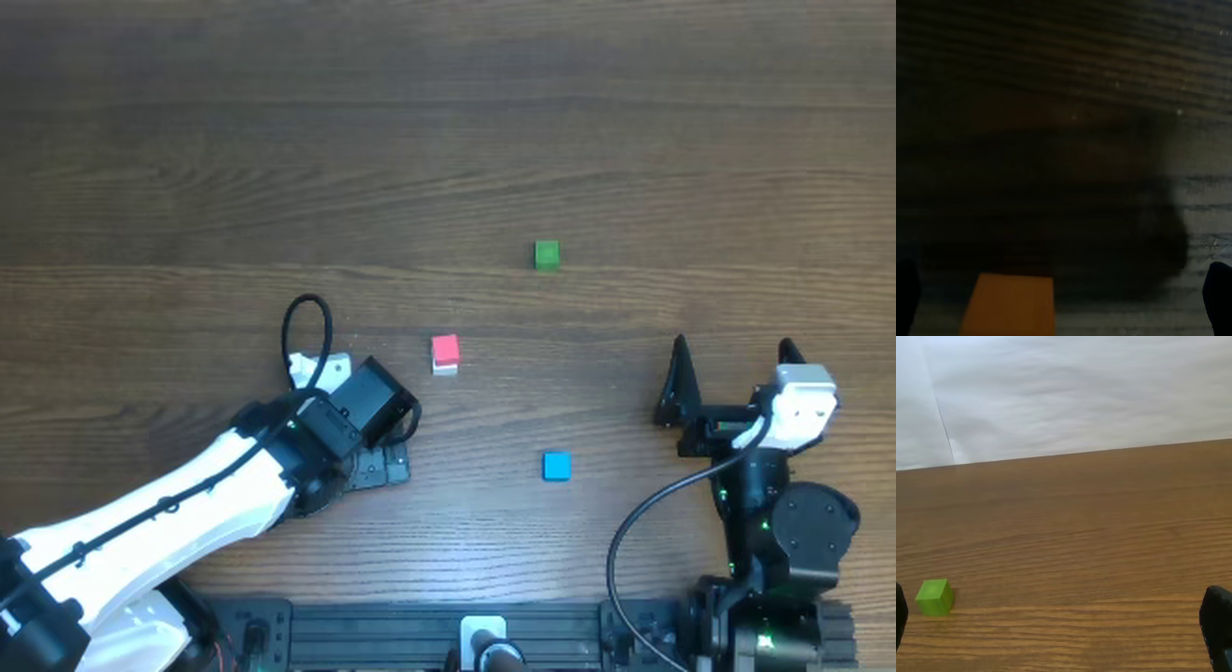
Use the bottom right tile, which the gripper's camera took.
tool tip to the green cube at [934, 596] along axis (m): 0.159
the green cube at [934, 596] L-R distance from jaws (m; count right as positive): -0.124
